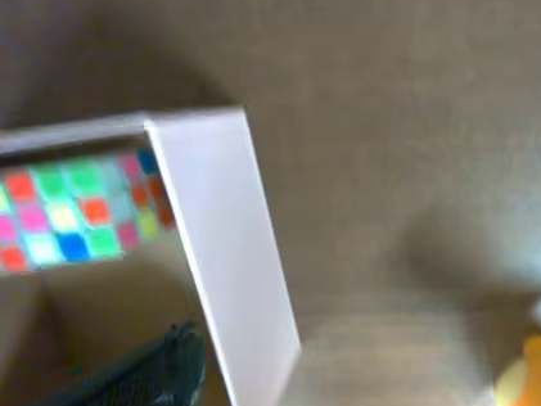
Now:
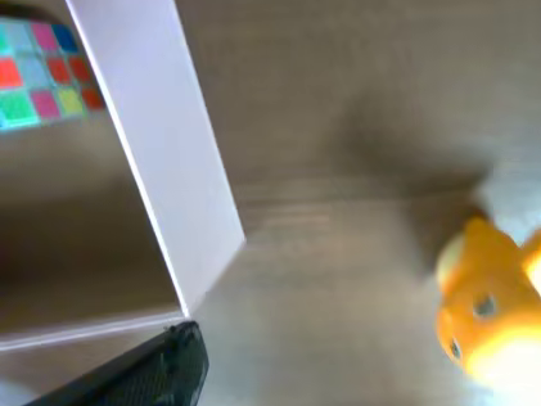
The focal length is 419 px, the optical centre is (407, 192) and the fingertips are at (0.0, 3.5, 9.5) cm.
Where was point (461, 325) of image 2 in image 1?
out of view
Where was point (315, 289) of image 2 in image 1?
[371, 399]
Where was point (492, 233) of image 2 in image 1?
out of view
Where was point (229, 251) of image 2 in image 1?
[287, 365]
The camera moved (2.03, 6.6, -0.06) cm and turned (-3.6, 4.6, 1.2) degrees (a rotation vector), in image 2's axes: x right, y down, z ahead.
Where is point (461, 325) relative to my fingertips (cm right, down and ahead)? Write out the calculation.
Match in image 1: out of view, so can't triangulate
Depth by eye: about 21.7 cm
Right of the camera = (x - centre x) * depth / focal length = (461 - 407) * 21.7 / 419 = 2.8 cm
Down from the camera = (y - centre y) * depth / focal length = (325 - 192) * 21.7 / 419 = 6.9 cm
From the fingertips = (right, down, depth) - fingertips = (2.8, 6.9, 21.7) - (0.0, 3.5, 9.5) = (2.8, 3.4, 12.2) cm
Is that point where the fingertips would close? no
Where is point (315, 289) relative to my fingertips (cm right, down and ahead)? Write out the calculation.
Match in image 1: (371, 399)
Lens distortion: small
With the camera's turn undone = (371, 399) rotated by (3.6, -4.6, -1.2) degrees = (342, 370)
Disparity in y = 370 - 289 = 81 px
Pixels from centre = 370 - 192 = 178 px
Depth = (focal length * move down - pixels from centre * move ahead) / disparity = (419 * 6.6 - 178 * (-0.06)) / 81 = (2765.4 - (-10.68)) / 81 = 2776.08 / 81 = 34.3 cm
Right of the camera = (x - centre x) * depth / focal length = (315 - 407) * 34.3 / 419 = -7.5 cm
Down from the camera = (y - centre y) * depth / focal length = (289 - 192) * 34.3 / 419 = 7.9 cm
From the fingertips = (right, down, depth) - fingertips = (-7.5, 7.9, 34.3) - (0.0, 3.5, 9.5) = (-7.5, 4.4, 24.8) cm
Is that point where the fingertips would close? no
